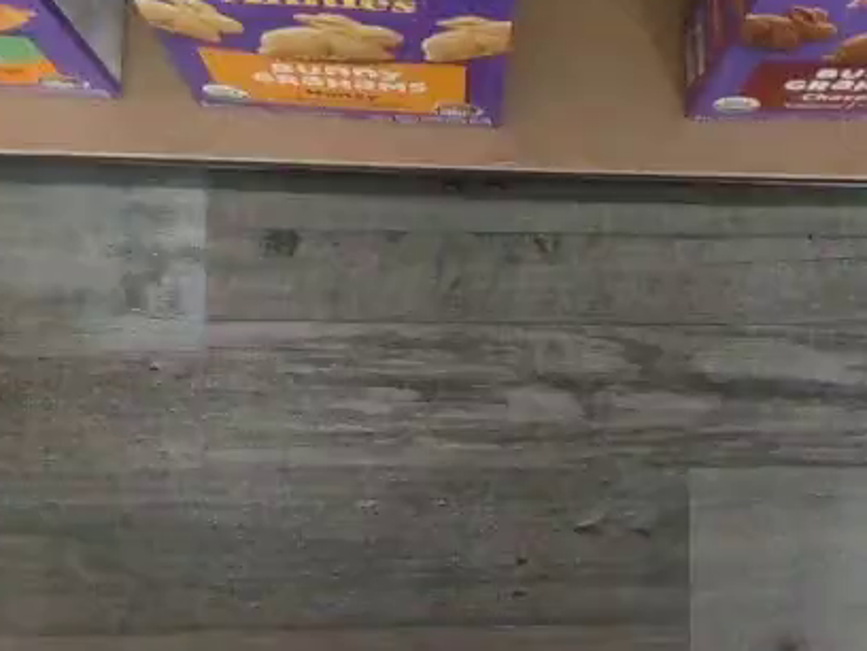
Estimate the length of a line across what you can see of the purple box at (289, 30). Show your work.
Real span ≈ 13.3 cm
Edge pixels: (160, 30), (511, 30)
Span in pixels = 511 − 160 = 351 px
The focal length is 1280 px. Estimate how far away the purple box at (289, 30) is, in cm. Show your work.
Distance from the camera = focal length × real span ÷ span in pixels = 1280 × 13.3 ÷ 351 = 48.5 cm
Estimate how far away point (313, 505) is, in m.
0.652
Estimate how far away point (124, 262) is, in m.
0.649
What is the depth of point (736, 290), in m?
0.677
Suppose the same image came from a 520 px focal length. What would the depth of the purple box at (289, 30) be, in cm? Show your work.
Distance from the camera = focal length × real span ÷ span in pixels = 520 × 13.3 ÷ 351 = 19.7 cm
